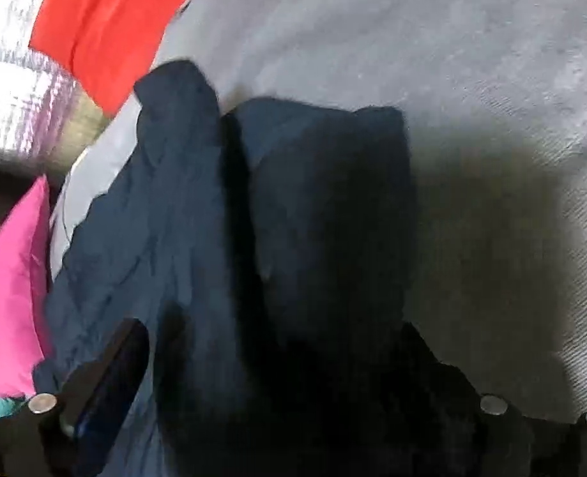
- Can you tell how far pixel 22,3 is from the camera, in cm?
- 57.4 cm
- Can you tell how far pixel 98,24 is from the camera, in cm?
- 56.1 cm
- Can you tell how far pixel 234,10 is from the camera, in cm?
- 33.5 cm
